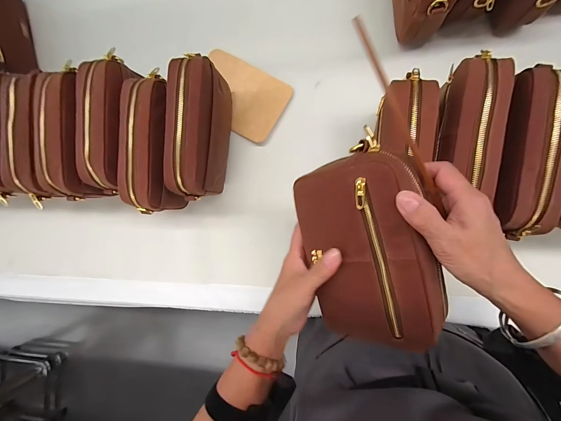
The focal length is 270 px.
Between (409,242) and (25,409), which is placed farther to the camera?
(25,409)

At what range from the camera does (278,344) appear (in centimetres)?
30.0

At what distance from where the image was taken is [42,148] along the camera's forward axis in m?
0.387

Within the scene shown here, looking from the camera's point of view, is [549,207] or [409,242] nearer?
[409,242]

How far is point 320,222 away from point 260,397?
0.204m

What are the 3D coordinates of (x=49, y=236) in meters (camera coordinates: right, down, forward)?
(-0.486, 0.055, 0.559)

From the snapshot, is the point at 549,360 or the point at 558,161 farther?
the point at 558,161

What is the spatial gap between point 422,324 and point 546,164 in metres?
0.228

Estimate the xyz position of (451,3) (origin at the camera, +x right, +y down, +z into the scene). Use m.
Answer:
(0.227, -0.274, 0.354)

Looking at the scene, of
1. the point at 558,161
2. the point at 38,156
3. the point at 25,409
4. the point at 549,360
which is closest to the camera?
the point at 549,360

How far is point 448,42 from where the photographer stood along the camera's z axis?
0.439 metres

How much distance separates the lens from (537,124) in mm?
292

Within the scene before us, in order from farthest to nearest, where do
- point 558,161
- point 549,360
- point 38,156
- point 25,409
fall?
1. point 25,409
2. point 38,156
3. point 558,161
4. point 549,360

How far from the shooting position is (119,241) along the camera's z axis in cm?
53.5

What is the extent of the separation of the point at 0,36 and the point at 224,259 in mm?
575

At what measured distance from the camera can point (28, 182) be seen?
1.342ft

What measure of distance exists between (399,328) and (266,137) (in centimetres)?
34.3

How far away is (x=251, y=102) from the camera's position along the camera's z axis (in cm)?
46.9

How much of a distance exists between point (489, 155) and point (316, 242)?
216 mm

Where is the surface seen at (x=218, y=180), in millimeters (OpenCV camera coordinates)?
(-101, -50, 435)

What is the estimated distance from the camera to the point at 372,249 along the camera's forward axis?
250mm

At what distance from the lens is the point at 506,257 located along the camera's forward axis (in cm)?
21.1

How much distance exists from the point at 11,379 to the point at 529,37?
78.30 inches
